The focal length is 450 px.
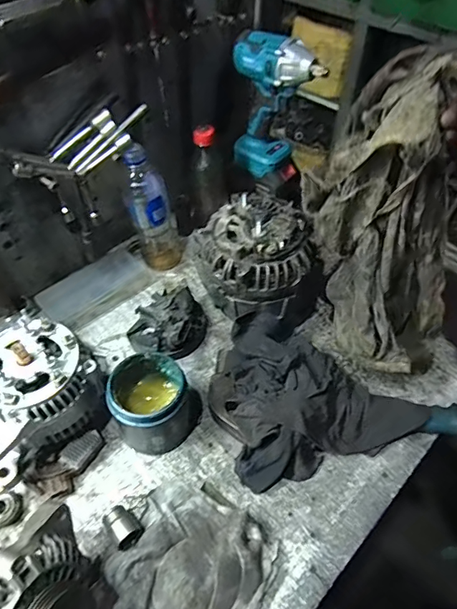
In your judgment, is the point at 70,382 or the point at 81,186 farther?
the point at 81,186

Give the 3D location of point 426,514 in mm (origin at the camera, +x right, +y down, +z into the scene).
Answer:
(588, 624, 1308)

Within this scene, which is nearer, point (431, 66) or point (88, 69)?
point (431, 66)

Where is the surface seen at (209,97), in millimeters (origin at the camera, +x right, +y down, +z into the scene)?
(-31, -343, 759)

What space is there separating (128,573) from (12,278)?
441 millimetres

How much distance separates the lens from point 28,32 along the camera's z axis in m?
0.487

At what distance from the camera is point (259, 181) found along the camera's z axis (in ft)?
2.588

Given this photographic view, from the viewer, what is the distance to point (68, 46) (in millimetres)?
533

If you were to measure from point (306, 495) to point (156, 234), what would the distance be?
430mm

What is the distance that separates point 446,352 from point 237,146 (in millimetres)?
476

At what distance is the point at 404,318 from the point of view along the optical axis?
21.42 inches

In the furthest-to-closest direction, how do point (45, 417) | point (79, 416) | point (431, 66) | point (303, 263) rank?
point (303, 263)
point (79, 416)
point (45, 417)
point (431, 66)

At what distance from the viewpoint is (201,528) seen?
0.471m

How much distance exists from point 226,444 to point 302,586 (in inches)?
6.97

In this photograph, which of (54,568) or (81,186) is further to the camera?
(81,186)

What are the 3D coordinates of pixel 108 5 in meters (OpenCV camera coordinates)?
(-0.141, -0.352, 0.545)

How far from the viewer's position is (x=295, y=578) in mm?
469

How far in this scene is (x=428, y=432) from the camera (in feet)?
1.850

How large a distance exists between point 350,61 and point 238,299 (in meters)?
1.186

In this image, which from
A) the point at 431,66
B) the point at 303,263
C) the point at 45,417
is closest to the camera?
the point at 431,66

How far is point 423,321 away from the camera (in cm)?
54.9

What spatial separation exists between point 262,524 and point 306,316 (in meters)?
0.315

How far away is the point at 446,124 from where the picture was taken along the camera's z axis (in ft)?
1.306
